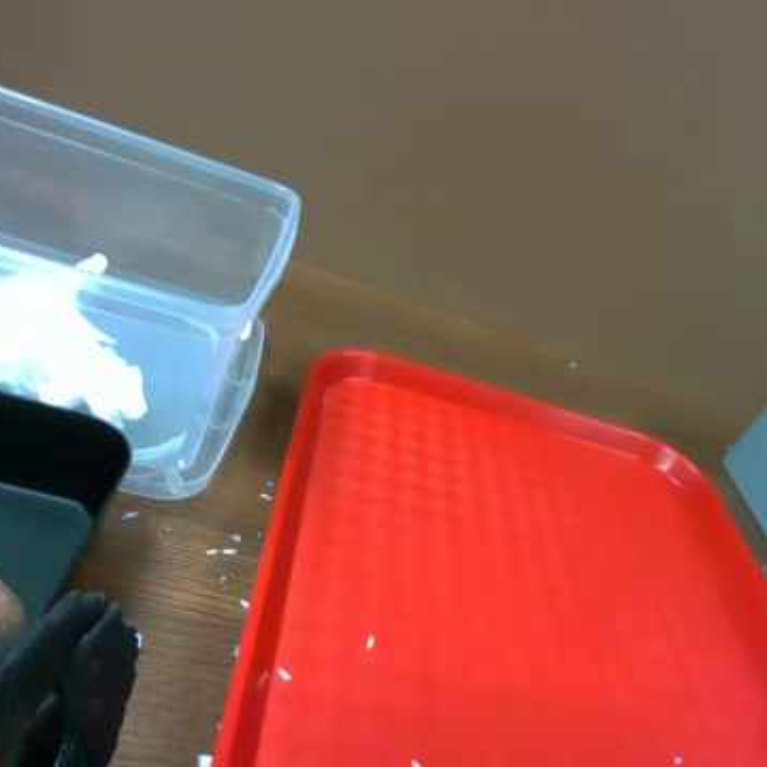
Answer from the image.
1. Along the gripper's pointing direction, how far is the fingertip plane from the black tray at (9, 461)?
A) 27.2 centimetres B) 17.4 centimetres
B
2. How far must I translate sideways so my jaws align with the black tray?
A) left 19.1 centimetres B) right 19.1 centimetres
A
